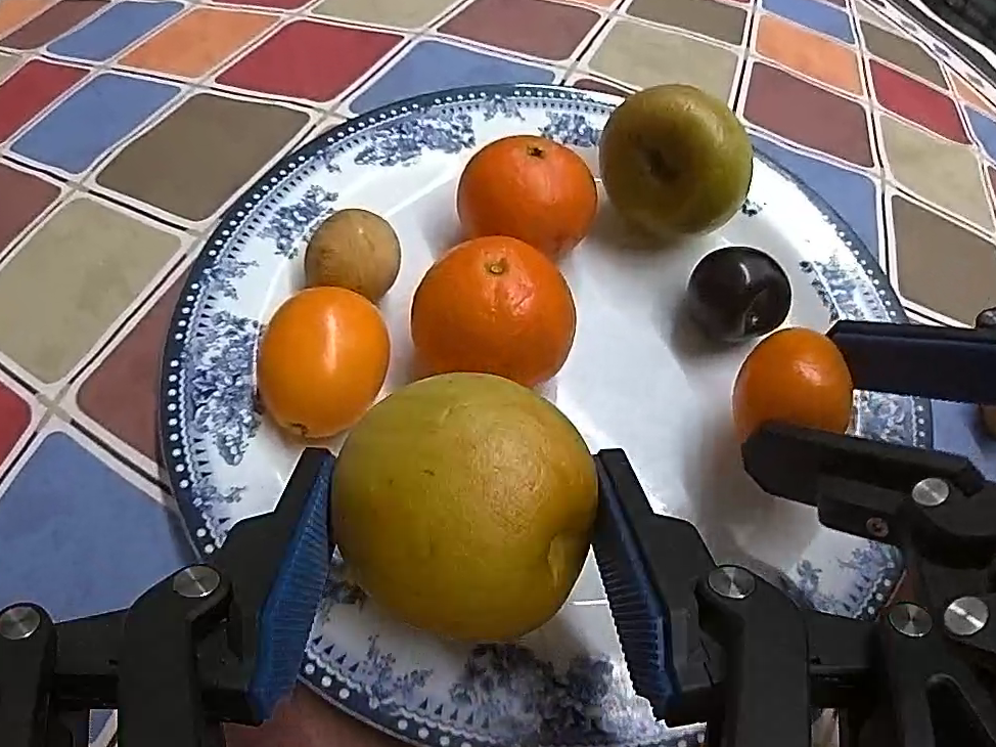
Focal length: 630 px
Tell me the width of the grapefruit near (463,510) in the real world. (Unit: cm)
4.3 centimetres
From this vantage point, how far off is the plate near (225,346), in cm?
15.8 centimetres
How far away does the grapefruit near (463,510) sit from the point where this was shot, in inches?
3.4 inches
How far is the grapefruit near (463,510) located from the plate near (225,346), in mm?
97 millimetres
